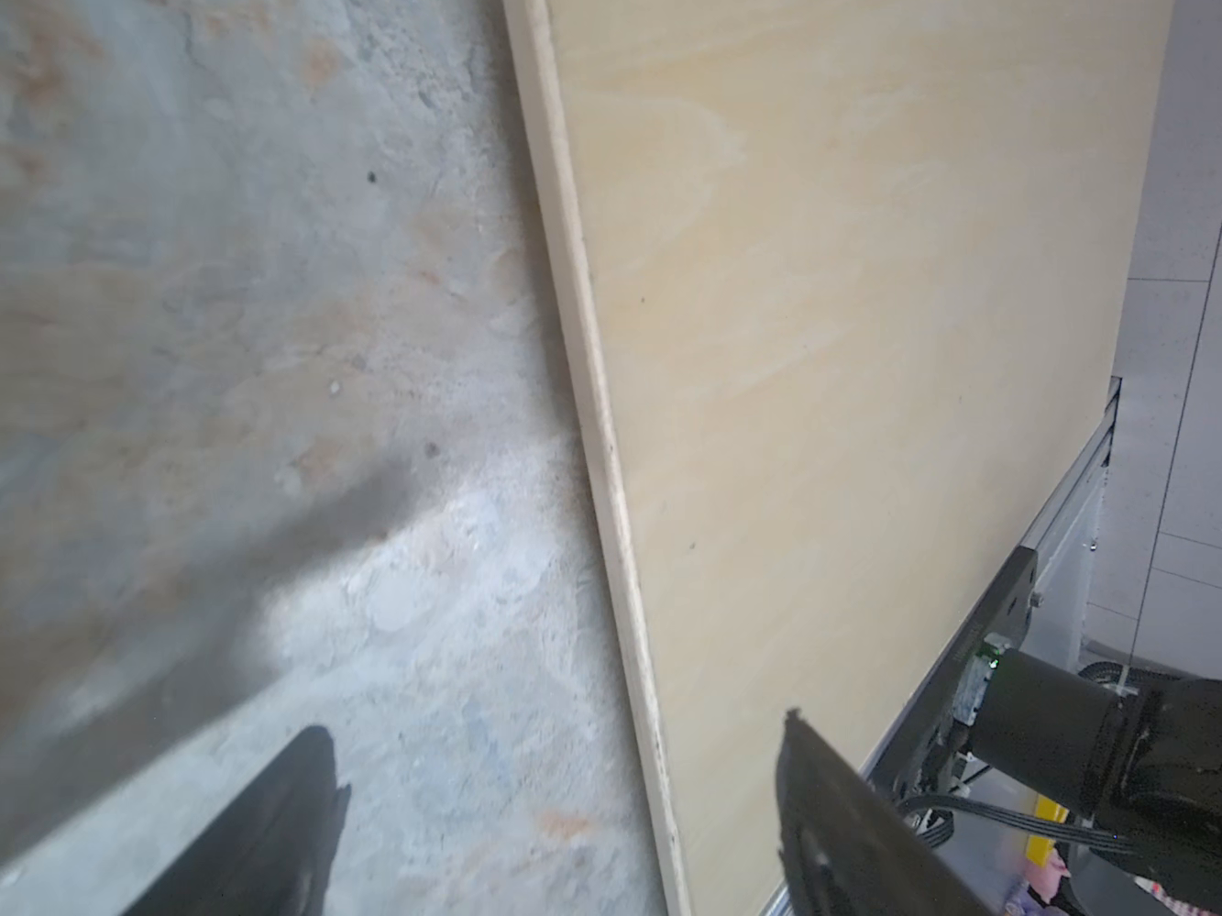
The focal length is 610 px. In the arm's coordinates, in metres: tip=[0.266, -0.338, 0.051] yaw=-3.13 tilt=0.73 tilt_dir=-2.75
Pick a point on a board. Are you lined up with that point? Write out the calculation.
Board: pixel (840, 24)
Going straight down, the gripper lands at: (447, 635)
Gap right in the picture: about 0.109 m
Gap up in the picture: about 0.121 m
Picture right, in the arm's axes = (cos(yaw), sin(yaw)) = (cos(-3.13), sin(-3.13)) = (-1.000, -0.012)
Picture up, in the arm's axes = (-sin(yaw), cos(yaw)) = (0.012, -1.000)
Move = gap right * picture right + gap up * picture up = 0.109 * (-1.000, -0.012) + 0.121 * (0.012, -1.000) = (-0.108, -0.122) m
New position = tip + move = (0.266, -0.338) + (-0.108, -0.122) = (0.158, -0.460) m
Distance to move = sqrt((-0.108)^2 + (-0.122)^2) = 0.163 m
Lined up (within 0.02 m)? 0.163 >= 0.02, so no
